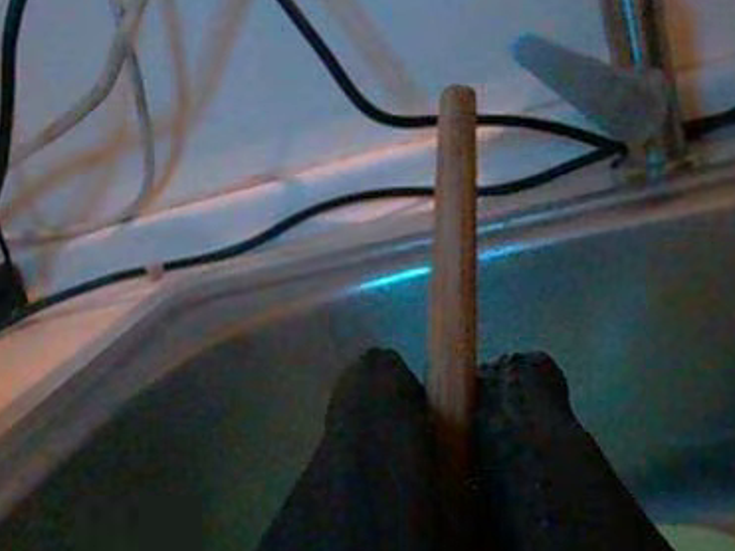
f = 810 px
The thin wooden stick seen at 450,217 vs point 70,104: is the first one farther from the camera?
no
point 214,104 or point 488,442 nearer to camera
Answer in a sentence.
Between point 488,442 and point 214,104, the nearer to the camera turns out to be point 488,442.
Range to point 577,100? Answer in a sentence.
The camera sees point 577,100 at a depth of 36 centimeters.
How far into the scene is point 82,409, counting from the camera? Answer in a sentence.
The image puts point 82,409 at a depth of 30 centimeters.
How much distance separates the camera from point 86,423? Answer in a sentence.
The camera is separated from point 86,423 by 29 centimeters.
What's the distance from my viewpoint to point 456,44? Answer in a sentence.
From the lens, point 456,44 is about 41 centimeters away.
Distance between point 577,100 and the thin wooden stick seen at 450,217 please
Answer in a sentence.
Point 577,100 and the thin wooden stick seen at 450,217 are 28 centimeters apart.
